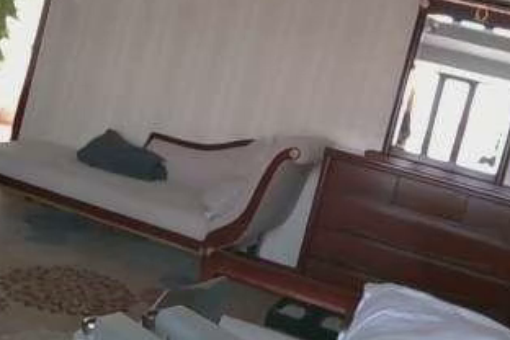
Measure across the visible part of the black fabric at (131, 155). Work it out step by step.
Actual size ~ 45.6 cm
Edge pixels: (87, 143), (166, 166)
Size in pixels = sqrt((166 - 87)**2 + (166 - 143)**2) = 82 px
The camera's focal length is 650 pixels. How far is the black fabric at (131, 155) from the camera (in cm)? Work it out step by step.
Distance from the camera = focal length * actual size / size in pixels = 650 * 45.6 / 82 = 361.5 cm
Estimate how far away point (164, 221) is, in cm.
318.1
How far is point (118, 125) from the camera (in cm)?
401.2
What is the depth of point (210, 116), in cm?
390.8
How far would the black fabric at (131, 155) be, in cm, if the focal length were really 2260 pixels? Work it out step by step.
Distance from the camera = focal length * actual size / size in pixels = 2260 * 45.6 / 82 = 1256.8 cm
